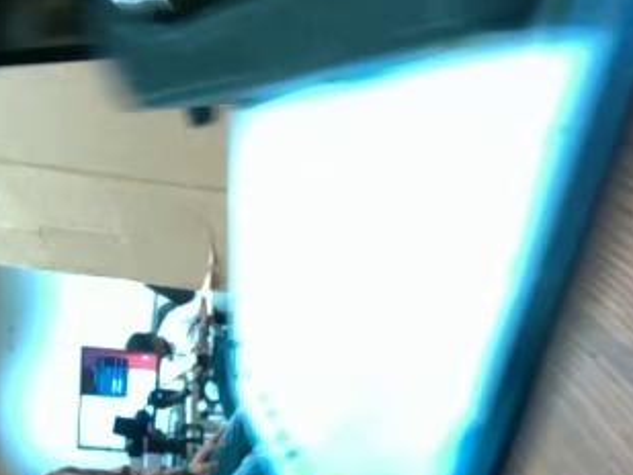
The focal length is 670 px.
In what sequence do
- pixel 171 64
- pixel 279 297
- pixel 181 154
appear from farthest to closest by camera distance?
1. pixel 181 154
2. pixel 279 297
3. pixel 171 64

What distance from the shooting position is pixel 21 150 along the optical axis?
0.944 m

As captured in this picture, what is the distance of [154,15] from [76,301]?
3.720 m

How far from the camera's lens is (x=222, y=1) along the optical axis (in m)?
0.092

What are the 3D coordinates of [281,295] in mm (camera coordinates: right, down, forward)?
(-7, 12, 133)

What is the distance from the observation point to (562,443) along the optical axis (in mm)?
285

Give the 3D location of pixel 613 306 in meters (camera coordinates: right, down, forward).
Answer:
(0.110, 0.027, 0.269)

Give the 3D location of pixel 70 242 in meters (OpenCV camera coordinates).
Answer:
(-0.373, 0.007, 0.969)

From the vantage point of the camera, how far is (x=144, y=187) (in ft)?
3.178

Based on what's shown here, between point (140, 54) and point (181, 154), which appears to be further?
point (181, 154)

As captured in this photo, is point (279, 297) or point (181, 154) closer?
point (279, 297)

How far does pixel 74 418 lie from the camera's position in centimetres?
360.7

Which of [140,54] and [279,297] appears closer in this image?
[140,54]

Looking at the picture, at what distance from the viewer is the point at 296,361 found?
0.127m

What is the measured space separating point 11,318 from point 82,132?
3005 millimetres

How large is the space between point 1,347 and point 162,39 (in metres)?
3.954

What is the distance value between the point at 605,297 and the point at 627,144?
0.059m

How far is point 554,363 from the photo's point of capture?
0.975 ft

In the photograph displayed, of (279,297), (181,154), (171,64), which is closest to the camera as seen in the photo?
(171,64)

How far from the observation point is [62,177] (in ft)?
3.142

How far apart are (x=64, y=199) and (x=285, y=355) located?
91.4 centimetres

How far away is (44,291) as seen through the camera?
3.540 metres

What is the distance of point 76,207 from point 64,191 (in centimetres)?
3.0
